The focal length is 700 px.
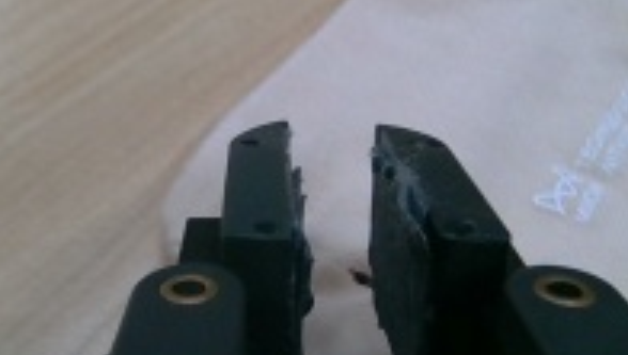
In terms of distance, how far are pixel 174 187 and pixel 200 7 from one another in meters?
0.047

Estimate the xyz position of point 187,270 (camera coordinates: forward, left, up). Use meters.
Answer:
(0.073, 0.014, -0.010)

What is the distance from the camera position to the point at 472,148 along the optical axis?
0.472ft

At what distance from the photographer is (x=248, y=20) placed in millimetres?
154

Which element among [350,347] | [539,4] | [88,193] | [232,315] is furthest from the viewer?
[539,4]

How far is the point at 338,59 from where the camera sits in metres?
0.151

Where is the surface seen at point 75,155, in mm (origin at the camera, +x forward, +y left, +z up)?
(129, 45, 4)

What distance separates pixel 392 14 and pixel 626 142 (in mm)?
57

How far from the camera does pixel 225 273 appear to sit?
0.072 m

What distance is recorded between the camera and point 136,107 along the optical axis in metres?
0.137

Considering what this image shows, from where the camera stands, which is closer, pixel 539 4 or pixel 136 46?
pixel 136 46

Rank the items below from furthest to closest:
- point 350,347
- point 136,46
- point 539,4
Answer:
point 539,4, point 136,46, point 350,347

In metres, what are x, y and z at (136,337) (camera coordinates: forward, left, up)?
(0.064, 0.017, -0.015)

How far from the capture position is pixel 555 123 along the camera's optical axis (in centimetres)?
15.1

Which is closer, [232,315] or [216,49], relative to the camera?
[232,315]

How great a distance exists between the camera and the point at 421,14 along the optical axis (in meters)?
0.163

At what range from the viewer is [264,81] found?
14.5cm

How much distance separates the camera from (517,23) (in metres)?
0.166

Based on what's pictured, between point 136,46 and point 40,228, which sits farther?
point 136,46

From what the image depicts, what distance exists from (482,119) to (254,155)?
7.1 centimetres
